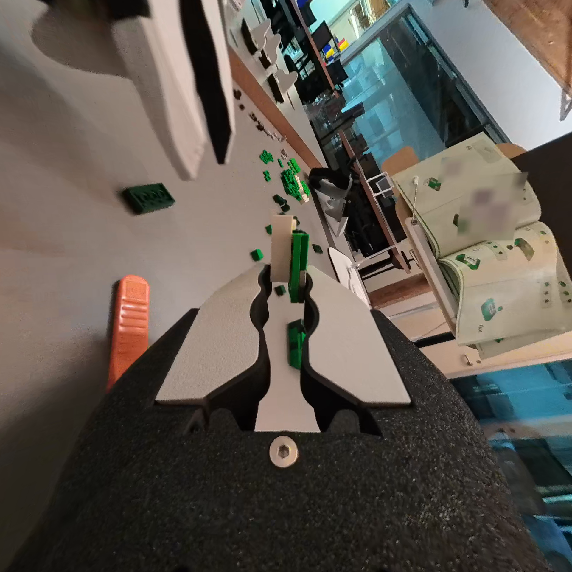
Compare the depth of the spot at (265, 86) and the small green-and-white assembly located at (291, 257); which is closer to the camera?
the small green-and-white assembly located at (291, 257)
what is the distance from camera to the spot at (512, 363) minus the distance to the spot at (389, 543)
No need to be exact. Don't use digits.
two hundred eighty-one centimetres
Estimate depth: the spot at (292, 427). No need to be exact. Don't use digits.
twenty-one centimetres
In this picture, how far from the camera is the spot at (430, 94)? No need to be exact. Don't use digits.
three hundred ninety-four centimetres
